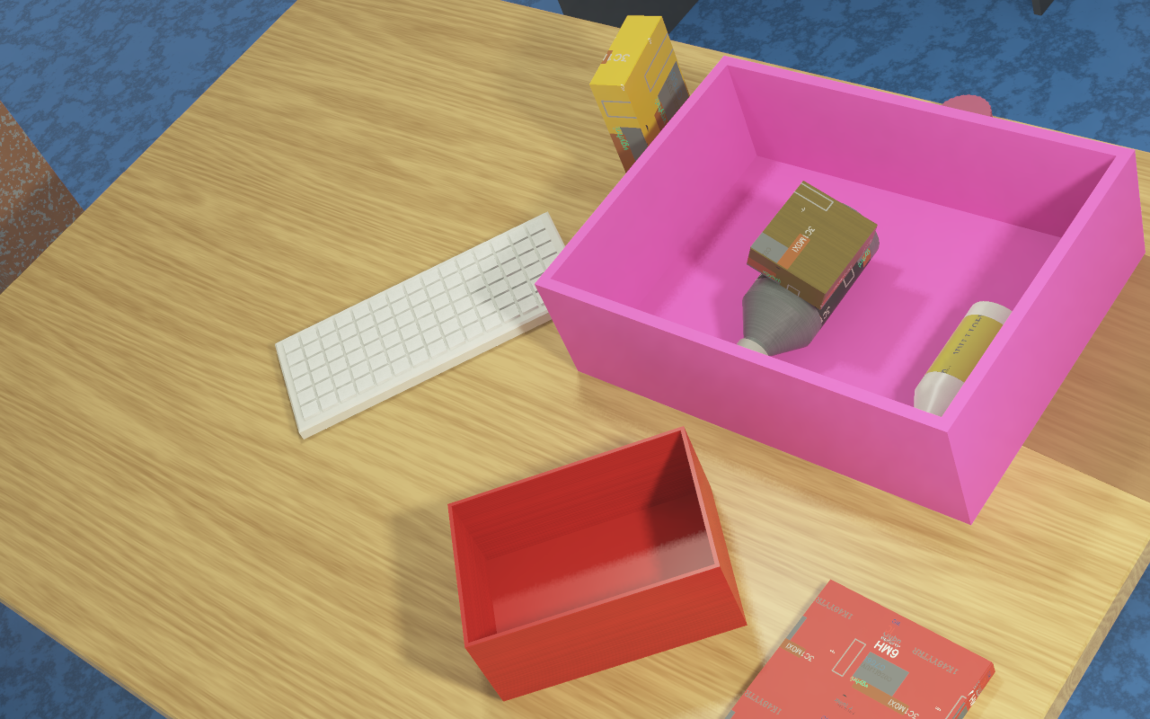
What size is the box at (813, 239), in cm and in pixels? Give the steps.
Physical span ≈ 9.0 cm
Endpoints: (784, 287), (838, 200)
Apparent span = √((838 − 784)² + (287 − 200)²) = 102 px
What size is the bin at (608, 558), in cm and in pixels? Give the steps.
Physical span ≈ 21.0 cm
Endpoints: (460, 605), (720, 524)
Apparent span = √((720 − 460)² + (605 − 524)²) = 272 px
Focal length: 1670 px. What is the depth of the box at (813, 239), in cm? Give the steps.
Distance = focal length × physical span ÷ apparent span = 1670 × 9.0 ÷ 102 = 147.4 cm
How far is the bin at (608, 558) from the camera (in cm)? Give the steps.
Distance = focal length × physical span ÷ apparent span = 1670 × 21.0 ÷ 272 = 128.9 cm
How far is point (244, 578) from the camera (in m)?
1.484
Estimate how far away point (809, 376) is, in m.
1.269
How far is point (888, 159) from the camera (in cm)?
149.5
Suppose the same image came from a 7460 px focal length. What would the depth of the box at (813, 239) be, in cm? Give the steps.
Distance = focal length × physical span ÷ apparent span = 7460 × 9.0 ÷ 102 = 658.2 cm
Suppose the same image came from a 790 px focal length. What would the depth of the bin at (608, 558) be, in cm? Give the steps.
Distance = focal length × physical span ÷ apparent span = 790 × 21.0 ÷ 272 = 61.0 cm
